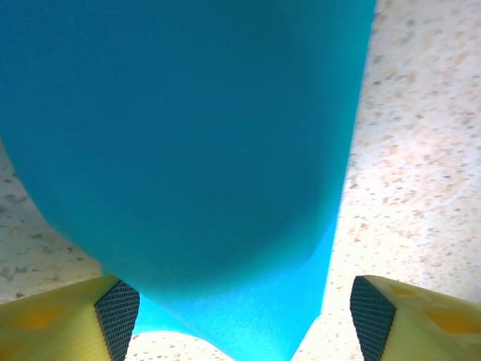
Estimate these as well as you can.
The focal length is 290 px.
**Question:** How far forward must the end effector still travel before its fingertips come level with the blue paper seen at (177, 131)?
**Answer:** 1.1 centimeters

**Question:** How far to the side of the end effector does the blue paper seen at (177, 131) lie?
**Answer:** 1.9 centimeters left

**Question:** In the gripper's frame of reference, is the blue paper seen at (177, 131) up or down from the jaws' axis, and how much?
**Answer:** 4.8 centimeters up

